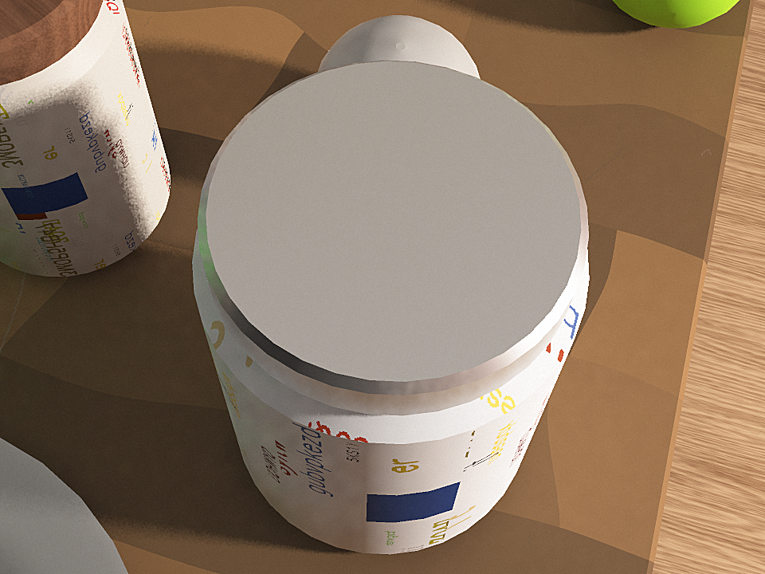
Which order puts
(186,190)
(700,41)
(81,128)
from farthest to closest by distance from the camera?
(700,41)
(186,190)
(81,128)

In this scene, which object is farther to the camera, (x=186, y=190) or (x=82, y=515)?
(x=186, y=190)

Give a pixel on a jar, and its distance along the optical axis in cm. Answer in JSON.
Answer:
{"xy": [389, 296], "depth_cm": 21.0}

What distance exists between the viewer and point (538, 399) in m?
0.235

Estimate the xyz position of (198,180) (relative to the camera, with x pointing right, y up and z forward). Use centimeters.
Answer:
(-6.4, 3.7, 36.5)

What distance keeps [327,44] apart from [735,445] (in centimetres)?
74.0

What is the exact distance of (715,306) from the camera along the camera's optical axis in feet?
3.495

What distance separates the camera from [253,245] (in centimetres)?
21.5

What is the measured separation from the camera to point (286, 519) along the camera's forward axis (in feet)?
0.996

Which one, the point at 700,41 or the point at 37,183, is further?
the point at 700,41

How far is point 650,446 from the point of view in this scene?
12.74 inches

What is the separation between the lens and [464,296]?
0.210 meters

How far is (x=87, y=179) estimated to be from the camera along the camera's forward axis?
0.302m

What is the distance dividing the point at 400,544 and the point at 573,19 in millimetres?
218

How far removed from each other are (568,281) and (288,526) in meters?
0.137

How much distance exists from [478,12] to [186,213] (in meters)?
0.139

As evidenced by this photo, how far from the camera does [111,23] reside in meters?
0.278

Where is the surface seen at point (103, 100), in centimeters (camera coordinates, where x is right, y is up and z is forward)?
(-7.6, 5.1, 28.5)
